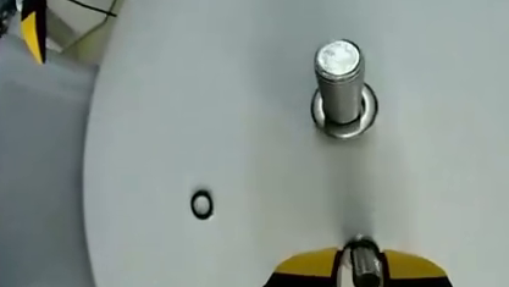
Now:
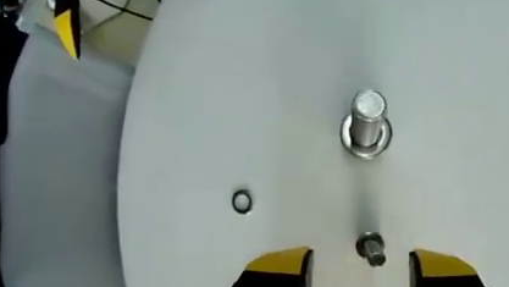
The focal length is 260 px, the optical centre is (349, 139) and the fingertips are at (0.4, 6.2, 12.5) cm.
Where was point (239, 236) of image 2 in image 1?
[201, 244]
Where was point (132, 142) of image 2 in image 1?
[97, 146]
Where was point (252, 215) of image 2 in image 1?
[214, 220]
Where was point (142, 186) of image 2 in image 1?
[106, 192]
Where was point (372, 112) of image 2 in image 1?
[342, 67]
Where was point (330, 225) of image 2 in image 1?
[307, 225]
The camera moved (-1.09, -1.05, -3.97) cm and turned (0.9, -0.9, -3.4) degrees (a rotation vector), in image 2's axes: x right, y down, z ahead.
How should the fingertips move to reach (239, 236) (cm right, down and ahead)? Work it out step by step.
In image 1: (201, 244)
Lens distortion: too large to triangulate
Depth by eye ≈ 17.7 cm
Right of the camera ≈ -8.4 cm
Down from the camera ≈ 7.4 cm
From the fingertips = (right, down, depth) - fingertips = (-8.4, 7.4, 17.7) - (0.4, 6.2, 12.5) = (-8.8, 1.2, 5.2) cm
If I closed now, would that point be between the fingertips? no
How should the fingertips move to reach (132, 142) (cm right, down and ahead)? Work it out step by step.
In image 1: (97, 146)
Lens distortion: too large to triangulate
Depth by eye ≈ 19.9 cm
Right of the camera ≈ -22.4 cm
Down from the camera ≈ 0.3 cm
From the fingertips = (right, down, depth) - fingertips = (-22.4, 0.3, 19.9) - (0.4, 6.2, 12.5) = (-22.8, -5.9, 7.4) cm
If I closed now, would that point be between the fingertips? no
